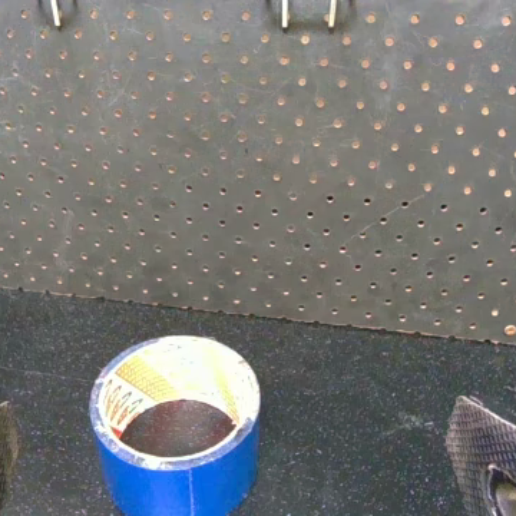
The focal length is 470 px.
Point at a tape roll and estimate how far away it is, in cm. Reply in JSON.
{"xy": [177, 370], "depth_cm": 28.0}
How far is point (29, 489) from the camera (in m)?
0.248
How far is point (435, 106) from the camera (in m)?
0.292
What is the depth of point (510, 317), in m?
0.336
